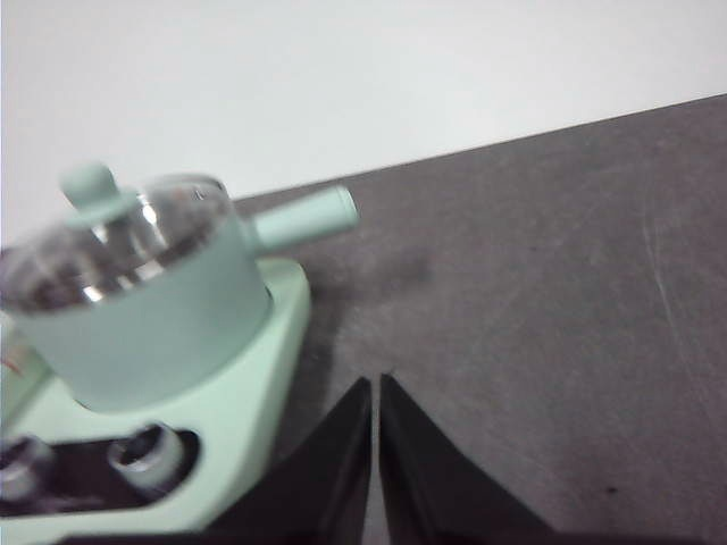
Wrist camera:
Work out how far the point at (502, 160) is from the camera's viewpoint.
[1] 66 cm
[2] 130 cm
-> 1
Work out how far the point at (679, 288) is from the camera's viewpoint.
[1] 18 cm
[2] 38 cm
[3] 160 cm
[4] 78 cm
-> 2
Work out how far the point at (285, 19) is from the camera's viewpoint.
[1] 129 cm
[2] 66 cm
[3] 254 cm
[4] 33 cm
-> 2
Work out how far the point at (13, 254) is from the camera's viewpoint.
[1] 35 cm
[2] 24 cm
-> 1
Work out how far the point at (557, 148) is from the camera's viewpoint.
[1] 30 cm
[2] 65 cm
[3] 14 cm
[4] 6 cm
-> 2
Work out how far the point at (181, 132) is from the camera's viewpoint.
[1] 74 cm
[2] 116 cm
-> 1
